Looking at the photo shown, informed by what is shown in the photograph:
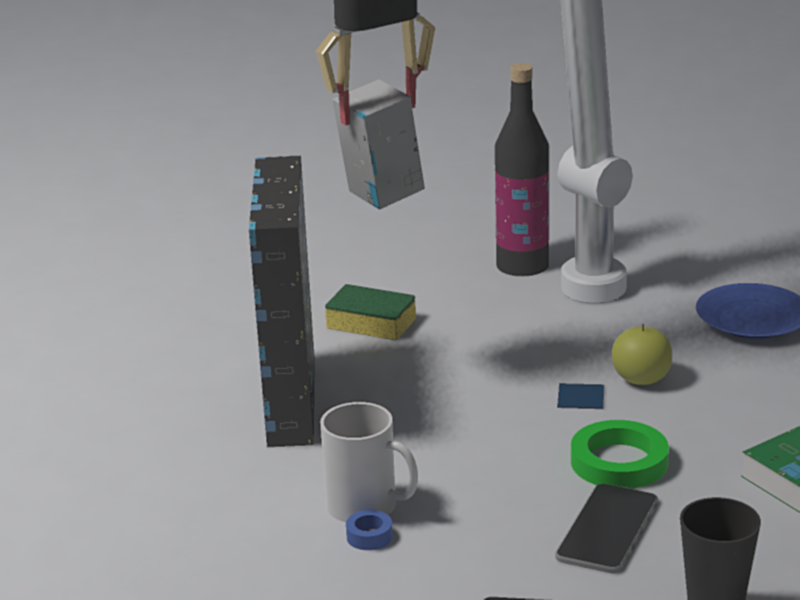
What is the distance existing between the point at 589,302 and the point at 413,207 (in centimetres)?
41.5

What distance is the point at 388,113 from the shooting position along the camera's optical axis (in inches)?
84.88

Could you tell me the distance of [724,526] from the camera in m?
1.904

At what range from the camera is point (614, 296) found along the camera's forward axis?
8.272ft

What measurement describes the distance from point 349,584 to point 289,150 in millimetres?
1212

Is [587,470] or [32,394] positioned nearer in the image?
[587,470]

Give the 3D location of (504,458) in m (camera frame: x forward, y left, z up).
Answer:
(2.183, -0.124, -0.189)

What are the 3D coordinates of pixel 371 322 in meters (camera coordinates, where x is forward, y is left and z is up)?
(2.451, 0.038, -0.030)

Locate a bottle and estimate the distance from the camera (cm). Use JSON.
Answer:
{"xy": [522, 184], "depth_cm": 253.7}

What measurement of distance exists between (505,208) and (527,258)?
8.1 cm

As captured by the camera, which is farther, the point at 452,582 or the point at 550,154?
the point at 550,154

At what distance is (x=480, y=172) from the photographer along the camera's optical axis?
2934 millimetres

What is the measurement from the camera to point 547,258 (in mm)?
2614

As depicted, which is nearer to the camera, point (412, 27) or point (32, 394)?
point (412, 27)

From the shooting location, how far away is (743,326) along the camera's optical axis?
2.441 metres

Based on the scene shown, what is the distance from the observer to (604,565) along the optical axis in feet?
6.471

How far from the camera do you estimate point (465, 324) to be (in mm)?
2483

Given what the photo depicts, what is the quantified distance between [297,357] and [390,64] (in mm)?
1324
